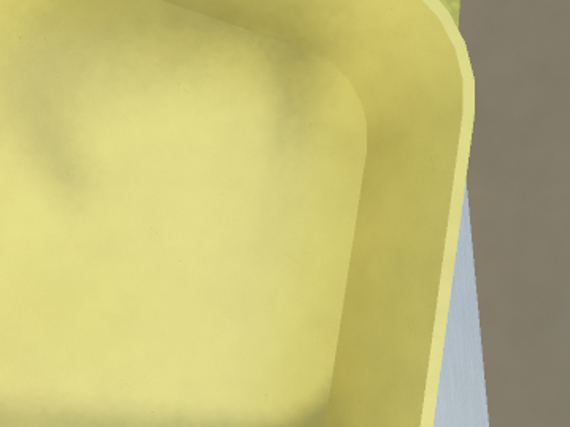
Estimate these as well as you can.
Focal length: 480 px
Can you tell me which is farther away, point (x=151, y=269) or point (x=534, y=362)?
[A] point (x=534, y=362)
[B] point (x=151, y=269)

A

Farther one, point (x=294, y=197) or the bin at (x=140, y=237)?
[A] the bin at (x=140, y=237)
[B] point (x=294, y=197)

B

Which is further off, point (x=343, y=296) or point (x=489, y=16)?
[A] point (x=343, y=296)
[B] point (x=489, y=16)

B

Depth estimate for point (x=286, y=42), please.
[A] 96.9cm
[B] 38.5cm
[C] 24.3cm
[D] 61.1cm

C

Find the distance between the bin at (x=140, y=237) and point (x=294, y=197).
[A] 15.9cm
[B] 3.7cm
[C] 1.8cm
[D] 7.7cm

D

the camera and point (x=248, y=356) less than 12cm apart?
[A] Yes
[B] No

B

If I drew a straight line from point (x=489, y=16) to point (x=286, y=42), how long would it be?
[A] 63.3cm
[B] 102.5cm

A

